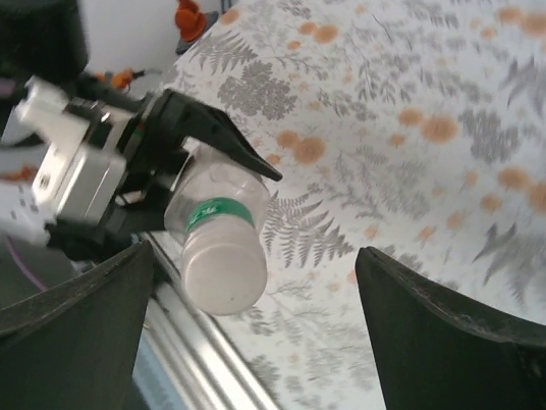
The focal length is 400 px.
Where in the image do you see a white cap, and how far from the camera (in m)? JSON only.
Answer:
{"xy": [226, 272], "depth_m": 0.181}

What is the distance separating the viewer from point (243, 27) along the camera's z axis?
0.741 m

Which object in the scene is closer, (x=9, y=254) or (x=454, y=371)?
(x=454, y=371)

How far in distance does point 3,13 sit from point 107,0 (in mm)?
551

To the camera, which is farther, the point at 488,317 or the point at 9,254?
the point at 9,254

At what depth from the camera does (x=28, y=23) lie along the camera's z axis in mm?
224

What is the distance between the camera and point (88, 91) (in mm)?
281

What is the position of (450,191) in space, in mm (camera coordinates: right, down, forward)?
(212, -16, 484)

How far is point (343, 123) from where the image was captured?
57.6cm

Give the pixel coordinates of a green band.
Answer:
[216,211]

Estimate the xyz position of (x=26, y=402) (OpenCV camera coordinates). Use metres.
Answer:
(-0.042, 0.034, 0.067)

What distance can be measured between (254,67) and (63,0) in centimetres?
48.0

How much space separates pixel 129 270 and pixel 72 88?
0.214 m

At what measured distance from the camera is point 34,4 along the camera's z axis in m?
0.220

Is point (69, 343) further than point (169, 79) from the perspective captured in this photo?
No

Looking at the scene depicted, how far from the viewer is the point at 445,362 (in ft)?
0.260

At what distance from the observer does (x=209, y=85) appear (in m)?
0.708

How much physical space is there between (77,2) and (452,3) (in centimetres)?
55.3

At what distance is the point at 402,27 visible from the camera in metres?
0.611
